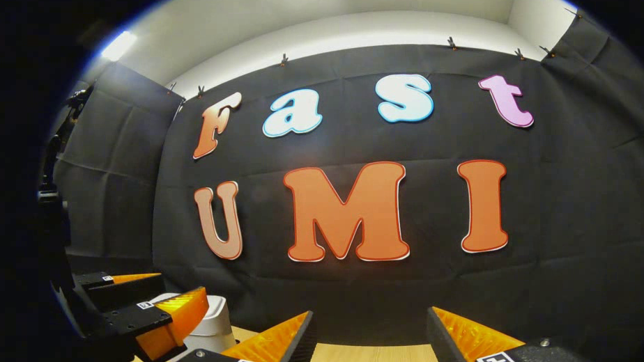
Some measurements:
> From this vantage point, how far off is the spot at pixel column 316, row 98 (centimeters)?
75.2
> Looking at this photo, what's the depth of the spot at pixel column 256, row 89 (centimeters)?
87.2
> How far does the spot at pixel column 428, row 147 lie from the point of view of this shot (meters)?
0.564
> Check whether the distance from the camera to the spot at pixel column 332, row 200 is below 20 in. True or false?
false
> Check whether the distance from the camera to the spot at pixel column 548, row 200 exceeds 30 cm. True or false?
true
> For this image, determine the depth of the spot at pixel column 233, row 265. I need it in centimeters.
69.9
